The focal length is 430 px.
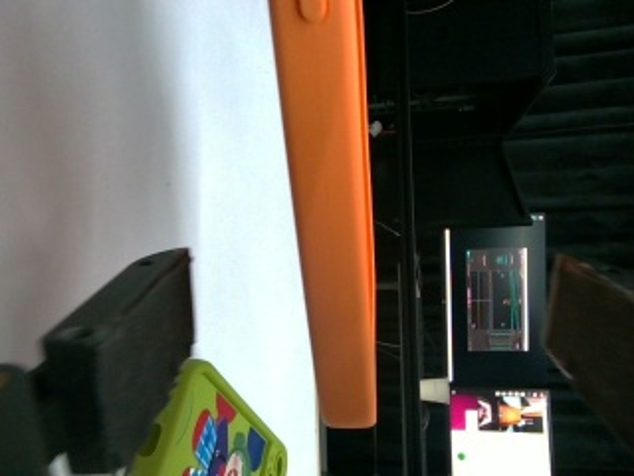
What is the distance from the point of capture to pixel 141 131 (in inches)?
6.64

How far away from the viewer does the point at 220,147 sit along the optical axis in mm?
236

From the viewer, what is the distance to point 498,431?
1.889 meters

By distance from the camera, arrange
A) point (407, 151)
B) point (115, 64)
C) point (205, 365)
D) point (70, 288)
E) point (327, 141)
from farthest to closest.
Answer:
point (407, 151) → point (205, 365) → point (115, 64) → point (70, 288) → point (327, 141)

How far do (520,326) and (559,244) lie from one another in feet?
1.945

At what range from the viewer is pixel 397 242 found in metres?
1.373

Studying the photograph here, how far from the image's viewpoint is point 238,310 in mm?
250

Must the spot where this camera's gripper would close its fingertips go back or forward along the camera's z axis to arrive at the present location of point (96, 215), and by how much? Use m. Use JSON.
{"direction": "forward", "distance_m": 0.032}

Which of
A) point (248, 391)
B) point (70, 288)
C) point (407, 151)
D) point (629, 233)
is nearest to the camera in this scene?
point (70, 288)

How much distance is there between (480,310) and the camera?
1.895 metres

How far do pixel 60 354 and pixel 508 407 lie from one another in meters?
2.148

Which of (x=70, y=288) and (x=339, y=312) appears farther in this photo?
(x=70, y=288)

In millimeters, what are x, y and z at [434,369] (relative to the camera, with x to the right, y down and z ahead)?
(583, 651, 2110)

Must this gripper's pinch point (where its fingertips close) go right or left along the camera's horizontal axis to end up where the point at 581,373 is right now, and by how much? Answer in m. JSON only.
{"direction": "right", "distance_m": 0.039}

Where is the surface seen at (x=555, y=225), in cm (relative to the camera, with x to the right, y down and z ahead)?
(122.8, -6.6, 217.6)

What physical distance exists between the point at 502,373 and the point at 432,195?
2.800 ft

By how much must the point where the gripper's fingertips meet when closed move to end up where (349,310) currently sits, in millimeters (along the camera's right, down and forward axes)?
(-5, 7, -33)

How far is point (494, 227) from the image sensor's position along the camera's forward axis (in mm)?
1770

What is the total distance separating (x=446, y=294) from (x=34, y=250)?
193.7 cm

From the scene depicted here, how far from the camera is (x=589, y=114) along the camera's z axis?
2.096 metres

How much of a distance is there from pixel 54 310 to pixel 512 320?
200.7 centimetres

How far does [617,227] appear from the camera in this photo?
6.941 ft

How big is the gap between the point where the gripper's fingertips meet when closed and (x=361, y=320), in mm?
33

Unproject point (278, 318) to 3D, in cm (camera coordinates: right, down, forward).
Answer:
(-2.8, 5.8, 31.5)

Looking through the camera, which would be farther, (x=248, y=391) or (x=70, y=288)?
(x=248, y=391)

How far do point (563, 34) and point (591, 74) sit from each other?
241 millimetres

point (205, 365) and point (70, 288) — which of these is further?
point (205, 365)
